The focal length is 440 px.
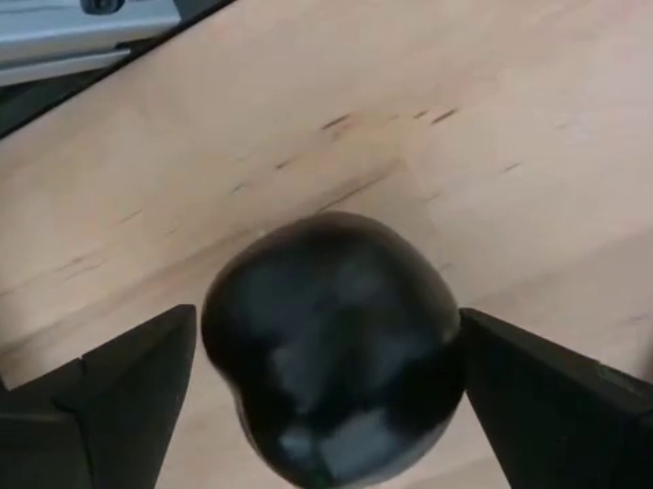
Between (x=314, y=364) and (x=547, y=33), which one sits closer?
(x=314, y=364)

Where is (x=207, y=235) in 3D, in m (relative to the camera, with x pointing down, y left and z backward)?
(-0.003, 0.035, -0.128)

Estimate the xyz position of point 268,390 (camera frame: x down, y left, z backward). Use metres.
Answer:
(0.027, 0.011, -0.079)

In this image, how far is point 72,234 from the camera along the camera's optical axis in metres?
0.13

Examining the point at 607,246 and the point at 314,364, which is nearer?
the point at 314,364

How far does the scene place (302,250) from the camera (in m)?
0.09

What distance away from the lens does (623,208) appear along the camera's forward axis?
0.403 feet

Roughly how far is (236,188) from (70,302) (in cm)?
6.6

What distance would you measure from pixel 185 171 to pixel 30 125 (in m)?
0.05

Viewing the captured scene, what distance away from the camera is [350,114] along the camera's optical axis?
0.12 meters

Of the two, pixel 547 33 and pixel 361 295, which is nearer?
pixel 361 295

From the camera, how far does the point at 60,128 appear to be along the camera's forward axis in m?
0.12

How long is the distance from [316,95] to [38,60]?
0.07 metres

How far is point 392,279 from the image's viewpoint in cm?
8.7

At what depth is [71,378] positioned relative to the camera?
64 millimetres

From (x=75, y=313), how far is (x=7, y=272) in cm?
2.6

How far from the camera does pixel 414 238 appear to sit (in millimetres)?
126

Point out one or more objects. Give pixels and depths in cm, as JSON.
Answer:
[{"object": "near-black round fruit", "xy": [332, 345], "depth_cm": 8.0}]
